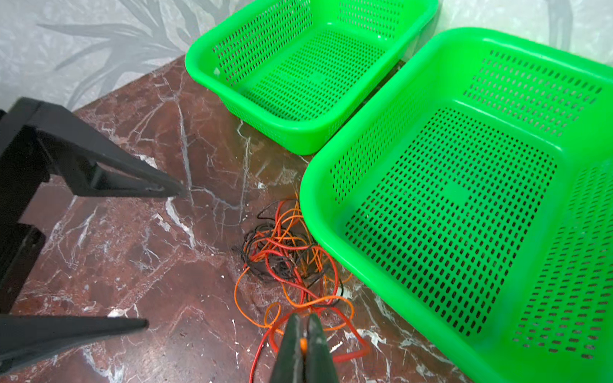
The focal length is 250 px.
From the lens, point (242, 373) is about 25.8 cm away.
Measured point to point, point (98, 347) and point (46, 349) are 20.1 cm apart.
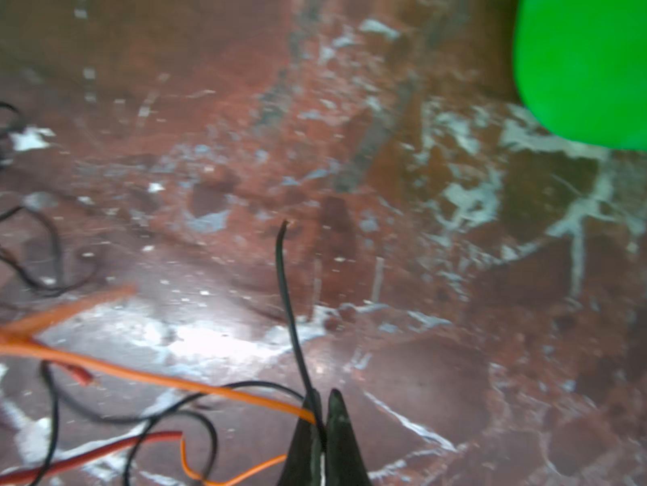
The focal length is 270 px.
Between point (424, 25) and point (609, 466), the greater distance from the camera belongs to point (609, 466).
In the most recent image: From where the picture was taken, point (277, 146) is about 11.6 cm away.
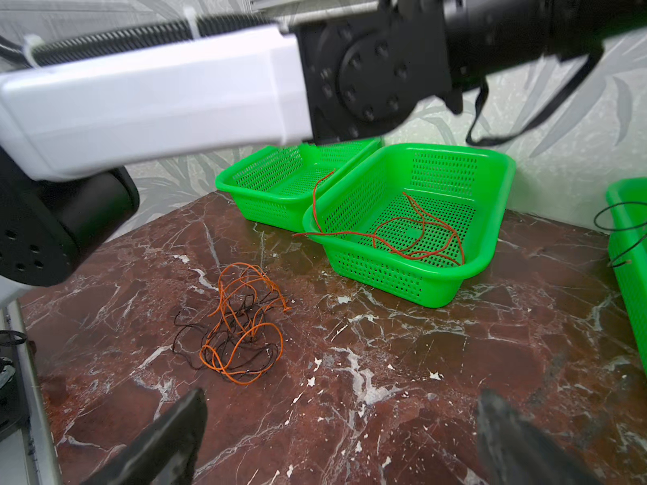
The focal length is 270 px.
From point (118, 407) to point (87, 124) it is 32.0 cm.
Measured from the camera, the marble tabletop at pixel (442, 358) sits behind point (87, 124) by 16.0 cm.
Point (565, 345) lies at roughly 30.8 cm from the camera.
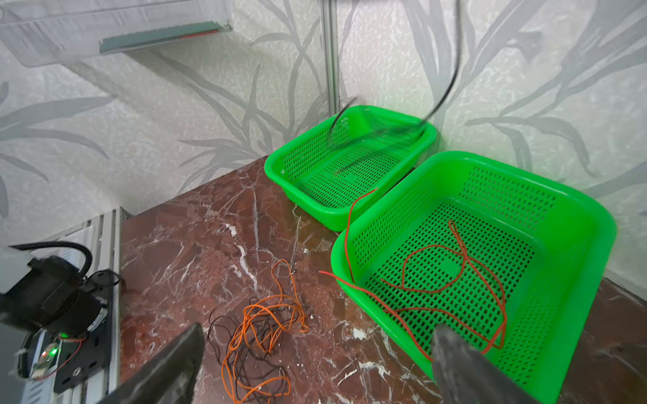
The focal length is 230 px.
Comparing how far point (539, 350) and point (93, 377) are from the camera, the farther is point (93, 377).
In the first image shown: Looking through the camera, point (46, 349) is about 12.2 cm away.
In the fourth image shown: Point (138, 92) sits 53.8 cm from the camera.
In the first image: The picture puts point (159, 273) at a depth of 30.8 cm.
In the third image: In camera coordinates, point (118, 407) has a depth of 33.4 cm.
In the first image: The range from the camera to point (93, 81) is 50.3 cm.
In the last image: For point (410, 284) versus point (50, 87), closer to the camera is point (410, 284).
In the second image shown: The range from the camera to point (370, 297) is 12.8 cm.
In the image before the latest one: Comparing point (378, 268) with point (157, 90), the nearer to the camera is point (157, 90).
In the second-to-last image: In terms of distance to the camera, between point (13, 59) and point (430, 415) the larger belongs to point (430, 415).
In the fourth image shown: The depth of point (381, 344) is 33.7 cm.
